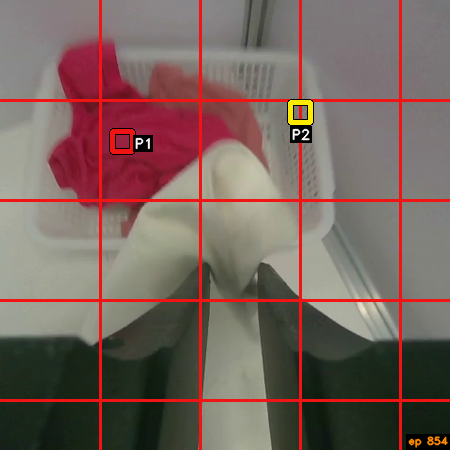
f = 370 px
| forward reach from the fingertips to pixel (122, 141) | 10.9 inches |
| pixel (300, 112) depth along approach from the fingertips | 14.2 inches |
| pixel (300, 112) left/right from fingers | right: 3.5 inches |
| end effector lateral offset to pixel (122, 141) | left: 5.3 inches |
